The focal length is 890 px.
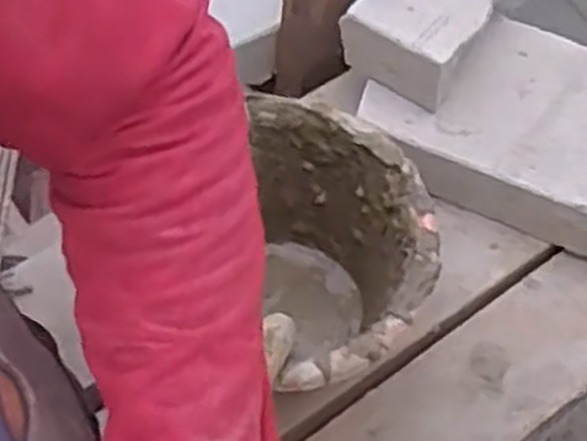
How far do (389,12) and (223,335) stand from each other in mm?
565

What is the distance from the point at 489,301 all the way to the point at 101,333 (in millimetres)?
570

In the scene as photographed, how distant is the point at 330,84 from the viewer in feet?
3.18

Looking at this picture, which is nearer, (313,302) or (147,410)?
(147,410)

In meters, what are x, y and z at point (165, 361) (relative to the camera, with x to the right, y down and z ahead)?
(-0.049, 0.054, 0.341)

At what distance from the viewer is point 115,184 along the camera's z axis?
33.6 centimetres

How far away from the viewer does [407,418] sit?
0.79 metres

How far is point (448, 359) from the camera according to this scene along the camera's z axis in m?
0.82

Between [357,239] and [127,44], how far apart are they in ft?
1.71

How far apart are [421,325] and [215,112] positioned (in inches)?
21.23

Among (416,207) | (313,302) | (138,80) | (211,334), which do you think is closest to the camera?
(138,80)

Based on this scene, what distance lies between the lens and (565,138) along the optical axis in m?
0.85

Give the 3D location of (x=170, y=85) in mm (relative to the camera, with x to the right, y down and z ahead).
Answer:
(-46, -51, 335)

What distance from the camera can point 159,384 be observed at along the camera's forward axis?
1.116 ft

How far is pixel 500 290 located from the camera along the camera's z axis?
0.86 meters

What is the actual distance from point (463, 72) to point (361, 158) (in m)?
0.21

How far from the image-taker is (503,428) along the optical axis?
784mm

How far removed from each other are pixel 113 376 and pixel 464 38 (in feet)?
1.86

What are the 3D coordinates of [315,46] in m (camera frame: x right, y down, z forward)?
(0.025, -0.191, 0.975)

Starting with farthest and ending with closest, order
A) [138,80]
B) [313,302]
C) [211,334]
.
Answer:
[313,302], [211,334], [138,80]

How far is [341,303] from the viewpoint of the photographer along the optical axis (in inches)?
32.04

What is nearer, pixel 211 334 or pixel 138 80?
pixel 138 80

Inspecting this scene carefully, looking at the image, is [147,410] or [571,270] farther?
[571,270]
